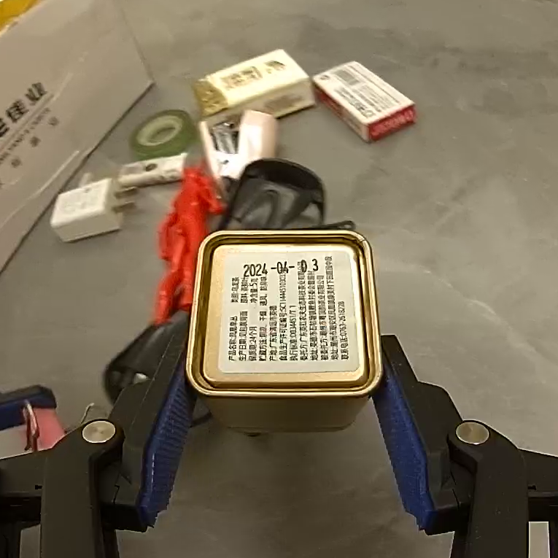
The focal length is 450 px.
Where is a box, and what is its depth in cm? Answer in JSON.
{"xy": [349, 89], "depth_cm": 28.5}
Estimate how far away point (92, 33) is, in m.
0.30
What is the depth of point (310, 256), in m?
0.12
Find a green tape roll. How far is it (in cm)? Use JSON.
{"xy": [170, 132], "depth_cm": 32.2}
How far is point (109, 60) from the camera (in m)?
0.33
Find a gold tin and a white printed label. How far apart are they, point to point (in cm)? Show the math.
Gold tin: pixel (284, 343), depth ~ 10.6 cm
White printed label: pixel (287, 306), depth ~ 11.1 cm
Gap in the image plane ~ 0.8 cm
Depth gap = 11.1 - 10.6 = 0.5 cm
Total distance = sqrt(gap in the image plane**2 + depth gap**2) = sqrt(0.8**2 + 0.5**2) = 0.9 cm
